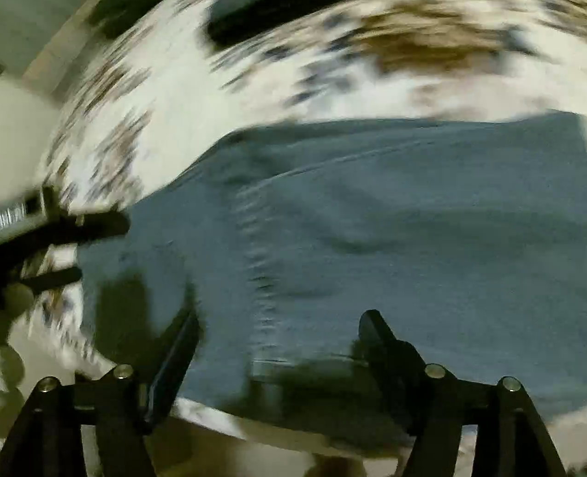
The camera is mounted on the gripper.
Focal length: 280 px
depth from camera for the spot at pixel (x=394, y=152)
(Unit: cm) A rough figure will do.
18 centimetres
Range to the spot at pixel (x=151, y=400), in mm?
63 millimetres
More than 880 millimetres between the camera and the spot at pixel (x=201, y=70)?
No
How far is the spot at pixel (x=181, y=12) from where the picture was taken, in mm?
564 millimetres
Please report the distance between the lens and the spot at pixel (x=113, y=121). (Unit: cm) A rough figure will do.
48 centimetres
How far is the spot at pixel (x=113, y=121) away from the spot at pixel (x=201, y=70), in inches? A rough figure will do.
11 inches
